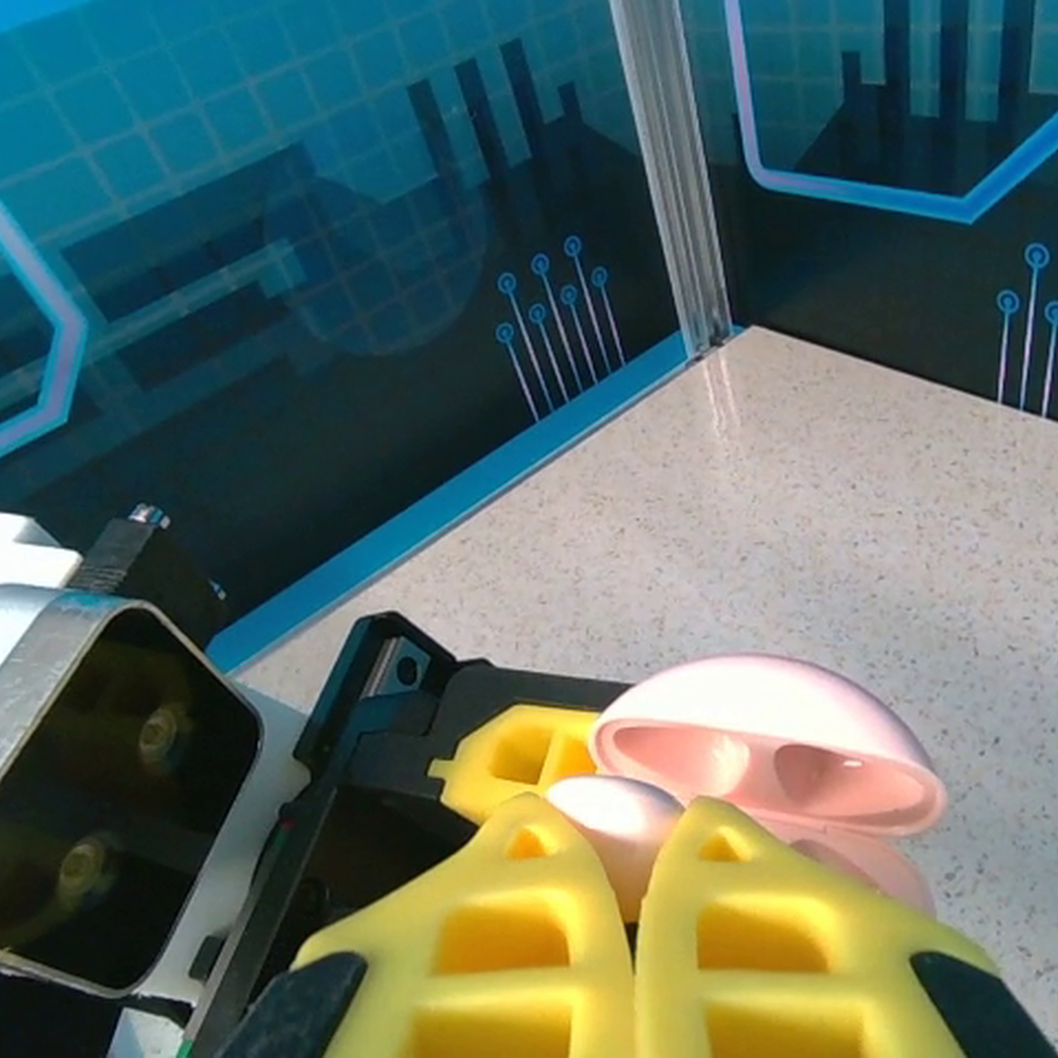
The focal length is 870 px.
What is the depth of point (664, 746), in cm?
12.3
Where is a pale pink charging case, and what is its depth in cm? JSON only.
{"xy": [774, 737], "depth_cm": 11.1}
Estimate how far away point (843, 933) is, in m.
0.07
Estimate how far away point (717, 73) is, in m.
0.72
